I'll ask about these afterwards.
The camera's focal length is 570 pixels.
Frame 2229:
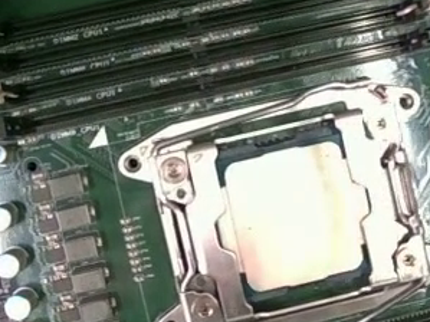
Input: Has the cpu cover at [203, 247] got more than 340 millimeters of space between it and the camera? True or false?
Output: false
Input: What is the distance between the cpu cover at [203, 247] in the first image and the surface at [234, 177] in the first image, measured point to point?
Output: about 25 millimeters
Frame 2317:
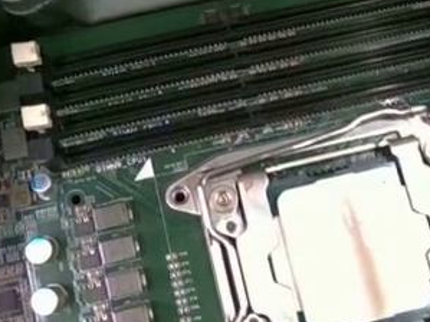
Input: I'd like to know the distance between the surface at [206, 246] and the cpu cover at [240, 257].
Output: about 12 millimeters
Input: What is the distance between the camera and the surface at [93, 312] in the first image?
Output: about 180 millimeters
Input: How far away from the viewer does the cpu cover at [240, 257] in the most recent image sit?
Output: about 171 millimeters
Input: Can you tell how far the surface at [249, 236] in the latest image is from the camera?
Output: about 171 millimeters
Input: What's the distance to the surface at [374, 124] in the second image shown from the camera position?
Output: about 183 millimeters
